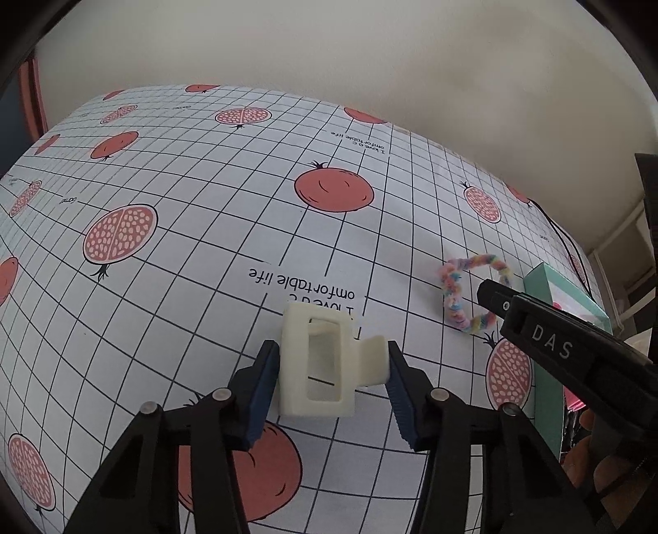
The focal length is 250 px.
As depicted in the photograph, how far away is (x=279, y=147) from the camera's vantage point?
226 mm

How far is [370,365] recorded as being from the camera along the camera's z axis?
0.11 metres

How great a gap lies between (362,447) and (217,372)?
8.4 cm

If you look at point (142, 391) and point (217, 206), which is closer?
point (142, 391)

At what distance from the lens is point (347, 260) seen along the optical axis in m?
0.17

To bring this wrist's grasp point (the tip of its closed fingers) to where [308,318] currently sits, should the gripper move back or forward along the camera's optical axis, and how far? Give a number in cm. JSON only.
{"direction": "back", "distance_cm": 2.0}

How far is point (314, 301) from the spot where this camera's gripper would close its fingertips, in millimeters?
31

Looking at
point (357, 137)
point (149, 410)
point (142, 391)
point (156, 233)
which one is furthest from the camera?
point (357, 137)

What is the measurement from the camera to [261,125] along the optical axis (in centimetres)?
24.6

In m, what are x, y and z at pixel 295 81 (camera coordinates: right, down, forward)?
(-0.057, -0.353, 0.336)

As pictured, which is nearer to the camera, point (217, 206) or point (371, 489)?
point (371, 489)

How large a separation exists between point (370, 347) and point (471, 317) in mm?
105

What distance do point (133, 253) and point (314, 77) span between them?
0.40m

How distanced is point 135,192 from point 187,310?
0.435 feet

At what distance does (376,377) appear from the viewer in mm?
105

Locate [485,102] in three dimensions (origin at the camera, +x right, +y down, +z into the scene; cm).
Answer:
(26.2, -30.1, 27.7)

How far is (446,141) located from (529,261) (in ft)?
0.86

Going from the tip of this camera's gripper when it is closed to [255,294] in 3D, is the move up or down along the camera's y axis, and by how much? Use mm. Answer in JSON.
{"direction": "up", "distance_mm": 28}

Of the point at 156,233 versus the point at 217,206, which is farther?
the point at 217,206

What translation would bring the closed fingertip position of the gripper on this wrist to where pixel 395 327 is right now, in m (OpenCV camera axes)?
(0.042, -0.007, 0.021)

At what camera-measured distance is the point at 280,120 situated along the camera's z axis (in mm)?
261

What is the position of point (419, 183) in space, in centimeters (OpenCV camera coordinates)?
(9.9, -10.7, 24.5)

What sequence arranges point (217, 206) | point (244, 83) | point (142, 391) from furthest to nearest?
1. point (244, 83)
2. point (217, 206)
3. point (142, 391)

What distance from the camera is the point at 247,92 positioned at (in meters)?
0.30

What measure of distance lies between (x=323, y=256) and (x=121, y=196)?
0.19 m

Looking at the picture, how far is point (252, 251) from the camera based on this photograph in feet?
0.52

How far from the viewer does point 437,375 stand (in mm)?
140
